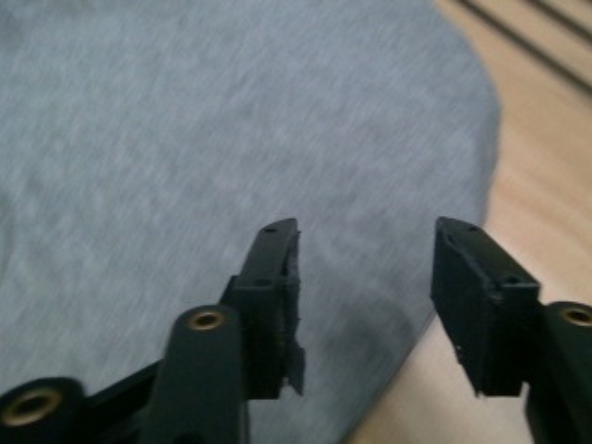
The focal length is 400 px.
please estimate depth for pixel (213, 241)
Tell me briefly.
The camera depth at pixel (213, 241) is 5.5 inches.
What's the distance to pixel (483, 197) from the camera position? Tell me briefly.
Along the camera's viewing axis, pixel (483, 197) is 5.8 inches out.
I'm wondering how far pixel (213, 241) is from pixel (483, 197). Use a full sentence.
Measured point to point, pixel (483, 197) and pixel (213, 241) are 4.0 inches apart.
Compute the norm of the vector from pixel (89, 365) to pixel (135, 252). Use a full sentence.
A straight line from pixel (89, 365) to pixel (135, 252) would be 1.7 inches long.
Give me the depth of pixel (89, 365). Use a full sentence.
Seen from the camera, pixel (89, 365) lies at a depth of 4.4 inches.
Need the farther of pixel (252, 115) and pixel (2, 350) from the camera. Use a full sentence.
Of pixel (252, 115) and pixel (2, 350), the one farther from the camera is pixel (252, 115).
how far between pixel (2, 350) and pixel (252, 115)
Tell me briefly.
The estimated distance from pixel (252, 115) to pixel (2, 350) is 4.6 inches.
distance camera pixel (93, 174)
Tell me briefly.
The camera sees pixel (93, 174) at a depth of 6.2 inches.
